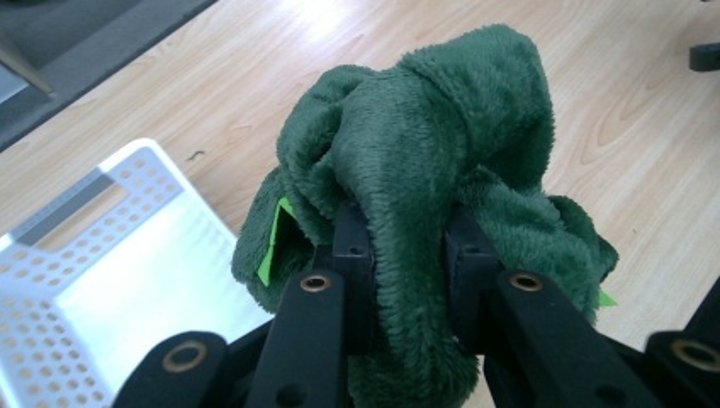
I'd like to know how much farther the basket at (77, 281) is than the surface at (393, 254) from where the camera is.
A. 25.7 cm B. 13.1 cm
A
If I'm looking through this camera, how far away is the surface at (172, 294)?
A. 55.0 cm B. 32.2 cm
B
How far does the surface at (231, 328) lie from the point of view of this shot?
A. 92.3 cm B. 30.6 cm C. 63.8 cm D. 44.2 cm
B
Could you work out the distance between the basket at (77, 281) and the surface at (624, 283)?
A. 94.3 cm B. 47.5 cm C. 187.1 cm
B
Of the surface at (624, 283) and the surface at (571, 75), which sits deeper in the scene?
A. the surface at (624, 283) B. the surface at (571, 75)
B
